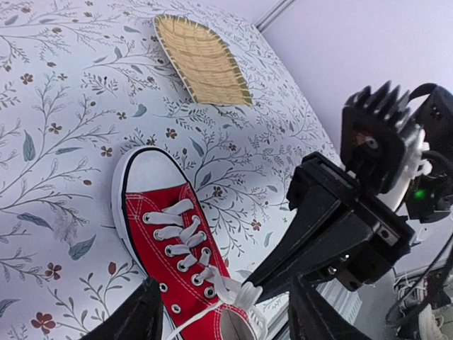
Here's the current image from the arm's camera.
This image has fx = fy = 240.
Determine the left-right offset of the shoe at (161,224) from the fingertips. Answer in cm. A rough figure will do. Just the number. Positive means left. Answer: 5
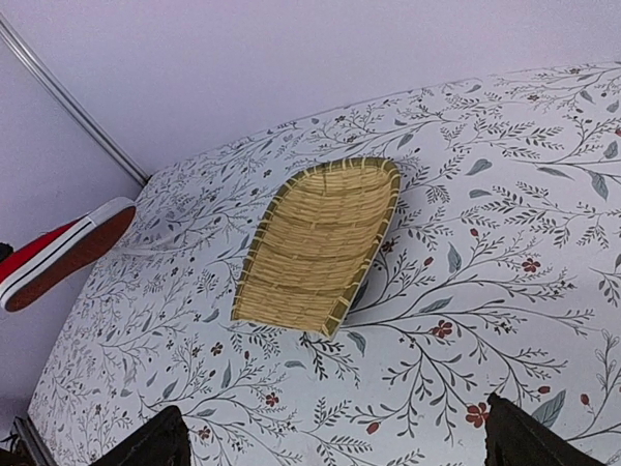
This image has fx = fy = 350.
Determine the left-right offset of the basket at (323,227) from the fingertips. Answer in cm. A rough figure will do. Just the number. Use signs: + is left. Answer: 1
